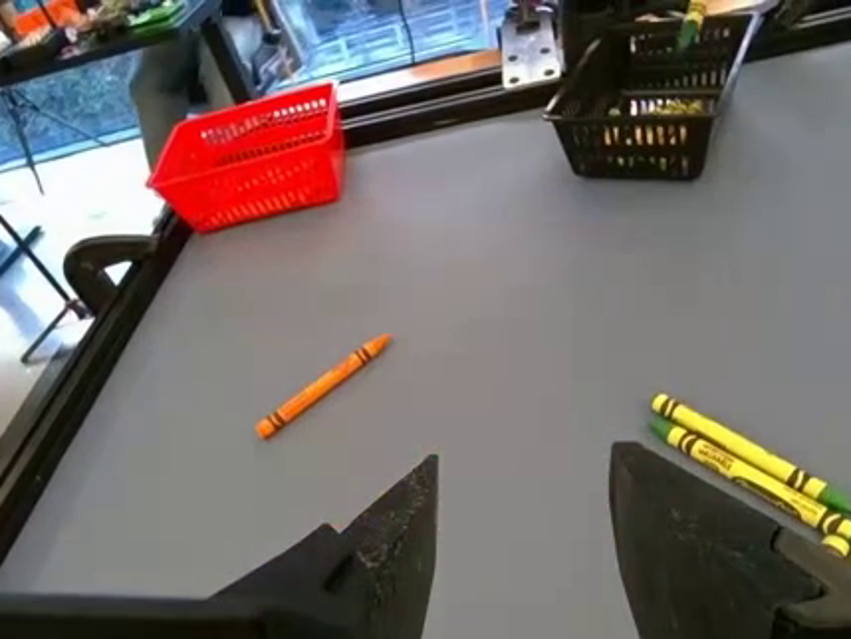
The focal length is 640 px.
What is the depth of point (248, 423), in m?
0.356
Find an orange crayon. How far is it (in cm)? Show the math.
Position in the image: (322, 387)
Edge pixels: (258, 434), (391, 336)
Span in the image = √((391 − 258)² + (434 − 336)²) = 165 px
Real span ≈ 9.2 cm
Distance = focal length × real span / span in the image = 640 × 9.2 / 165 = 35.7 cm
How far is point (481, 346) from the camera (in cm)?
35.8
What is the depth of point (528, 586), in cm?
25.1
